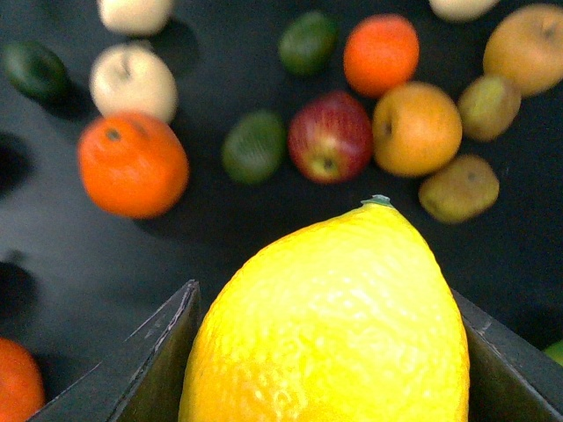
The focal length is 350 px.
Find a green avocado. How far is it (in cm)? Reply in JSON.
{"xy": [33, 69], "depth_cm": 36.2}
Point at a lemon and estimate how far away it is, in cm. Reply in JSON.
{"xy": [337, 325], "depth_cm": 6.5}
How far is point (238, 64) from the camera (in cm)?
41.7
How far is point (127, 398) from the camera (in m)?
0.061
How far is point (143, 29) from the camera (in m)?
0.416
